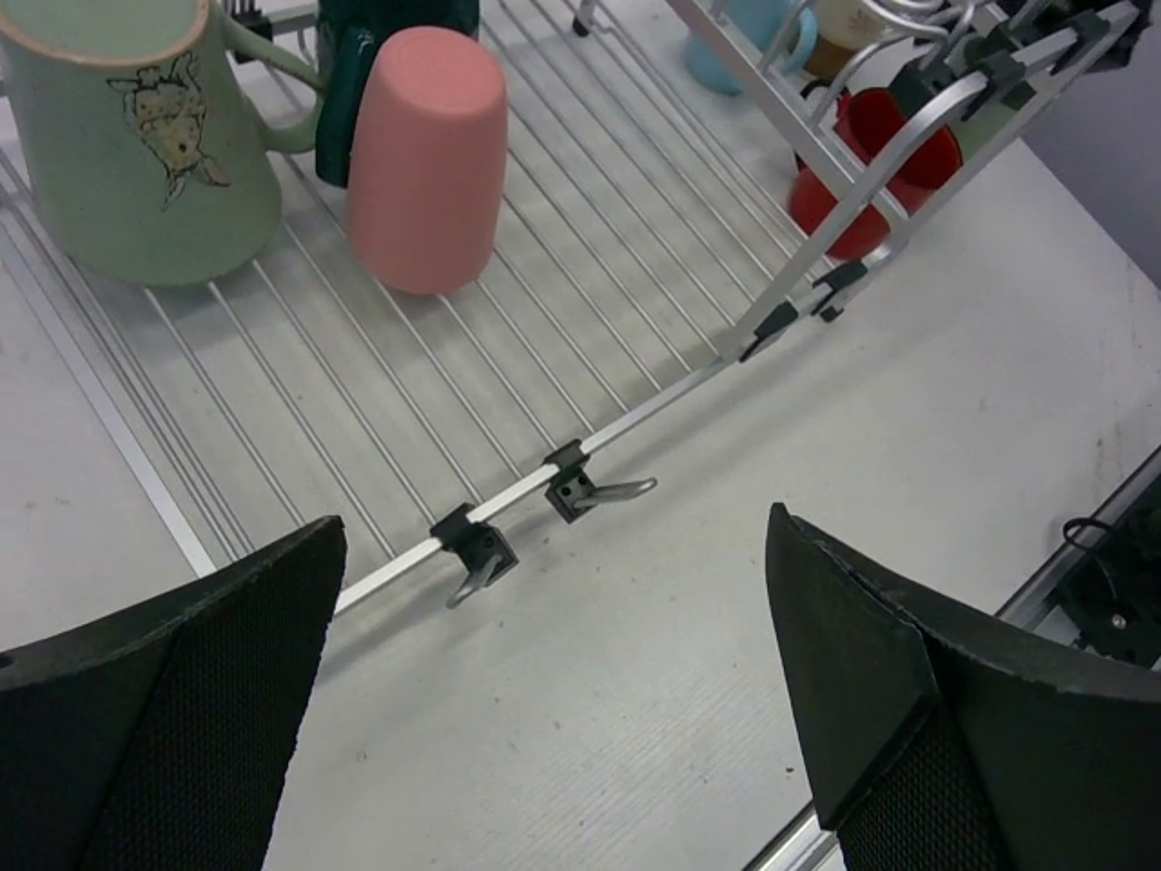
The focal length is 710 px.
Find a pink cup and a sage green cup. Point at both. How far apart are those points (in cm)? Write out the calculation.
Pink cup: at (429, 155), depth ≈ 29.4 cm
Sage green cup: at (147, 144), depth ≈ 27.1 cm
Offset across the image ≈ 10.4 cm
Depth offset = 29.4 − 27.1 = 2.3 cm
Total distance = √(offset across the image² + depth offset²) = √(10.4² + 2.3²) = 10.7 cm
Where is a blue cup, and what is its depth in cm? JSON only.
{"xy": [702, 71], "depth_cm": 56.2}
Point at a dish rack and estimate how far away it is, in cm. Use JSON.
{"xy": [276, 394], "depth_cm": 37.3}
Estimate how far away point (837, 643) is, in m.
0.11
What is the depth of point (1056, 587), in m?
0.47
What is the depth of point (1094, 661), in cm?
7.3
